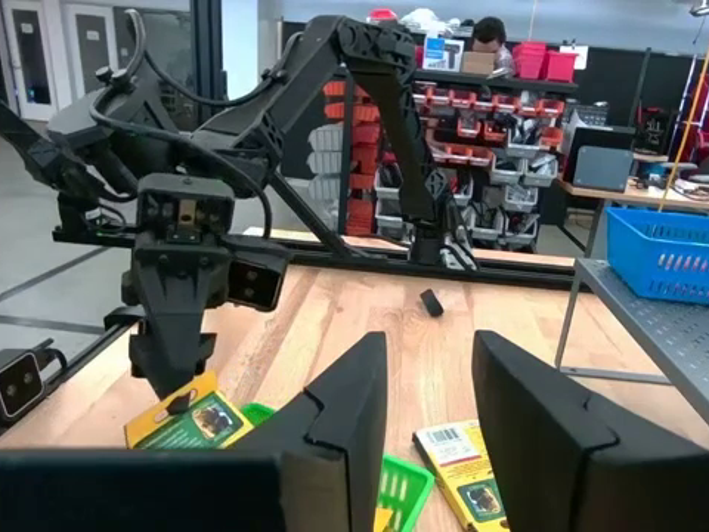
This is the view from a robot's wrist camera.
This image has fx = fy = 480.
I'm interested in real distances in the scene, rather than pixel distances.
straight-line distance the spot at pixel (266,52) to the spot at pixel (110,166) ... 535.6 centimetres
the spot at pixel (266,52) camera range ... 517.4 centimetres
camera-to-spot at pixel (370,383) distance ... 7.6 centimetres
the spot at pixel (494,466) depth (from camera) ... 8.8 centimetres
the spot at pixel (340,99) camera depth ... 277.0 centimetres
the spot at pixel (5,322) depth (from camera) ... 217.4 centimetres
